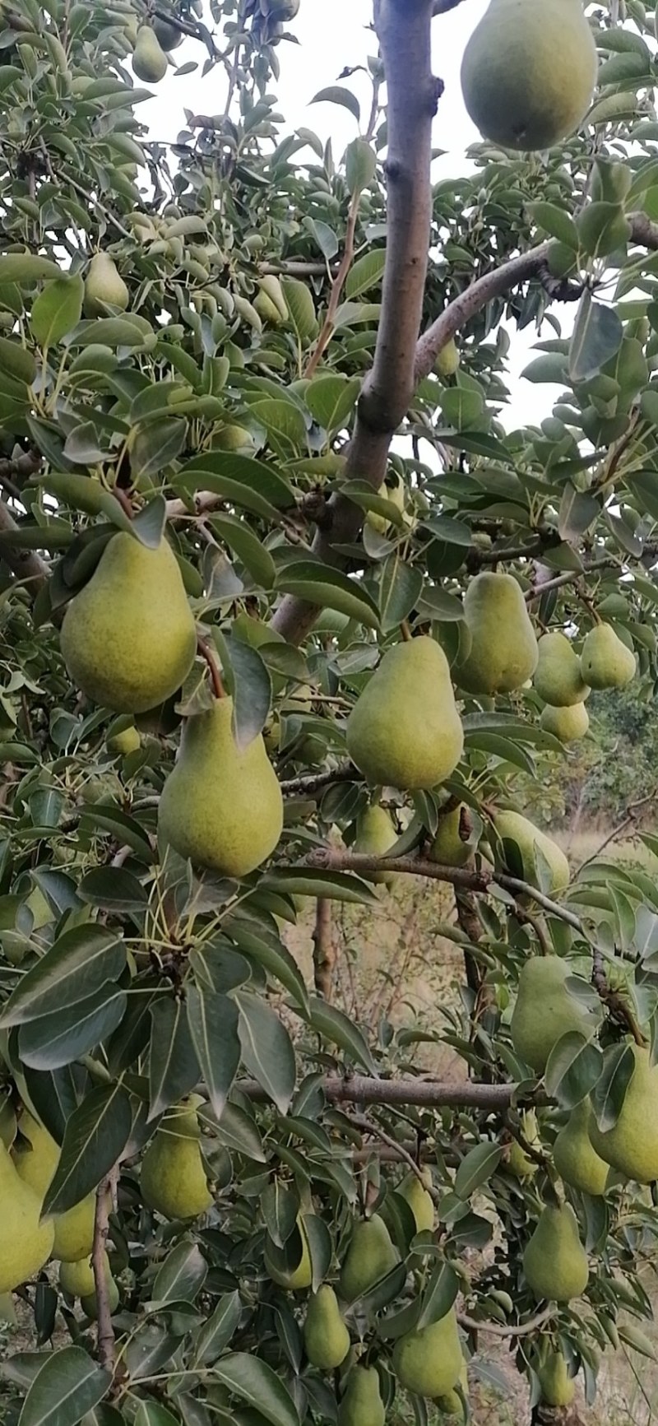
Grasp planning: width of the ripe pear located at (130, 628) in inches? No need to be exact. Answer in a sentence. -> A grasp on the ripe pear located at (130, 628) requires a jaw opening of about 3 inches.
What depth would a depth sensor at the camera report for the ripe pear located at (130, 628) in inches? No need to be exact. Answer in a sentence. -> The camera's distance to the ripe pear located at (130, 628) comes out to 26 inches.
